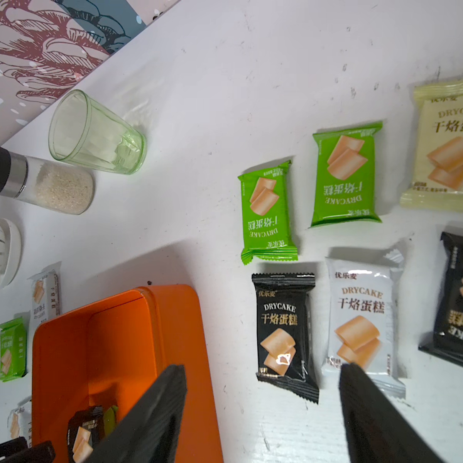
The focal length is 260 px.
The approach depth from the fingertips to the green cookie packet at pixel [345, 180] is about 5 in.
The pale yellow packet at pixel [460, 107] has a depth from the camera of 7 in.
The gap from the gripper tips to the orange tray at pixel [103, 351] is around 12 in.
Aligning the claw with the pale yellow packet at pixel [460, 107] in the end effector's frame takes 5 in right and 3 in up.
